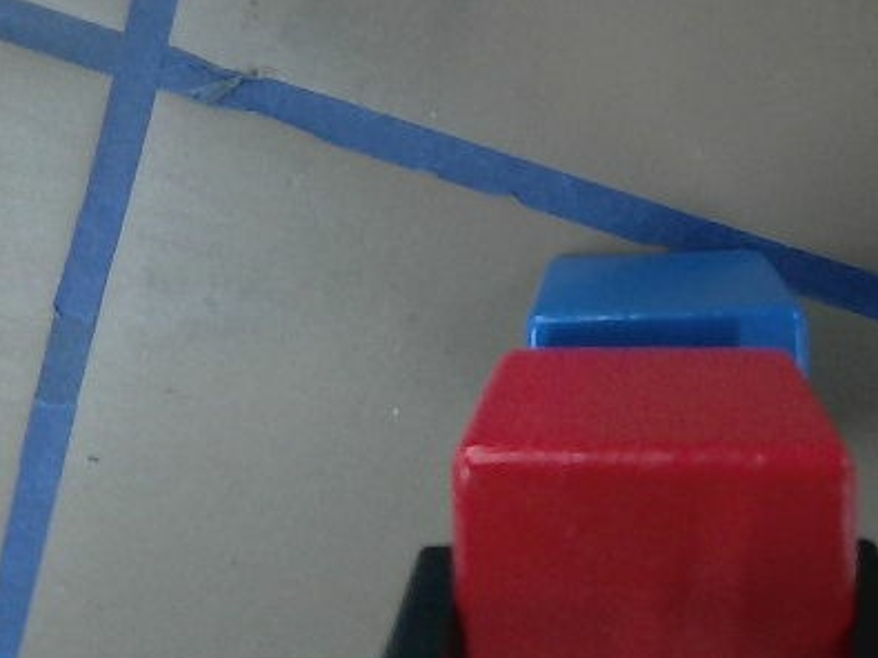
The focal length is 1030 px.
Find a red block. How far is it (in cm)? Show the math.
Position in the image: (654, 499)
Opposite edges: (456, 554), (854, 554)
Size in pixels = 854 - 456 = 398 px
Physical size ≈ 5.1 cm
Depth = focal length · physical size / size in pixels = 1030 · 5.1 / 398 = 13.2 cm
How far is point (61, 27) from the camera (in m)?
0.228
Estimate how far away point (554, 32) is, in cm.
22.3
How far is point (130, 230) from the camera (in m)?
0.235
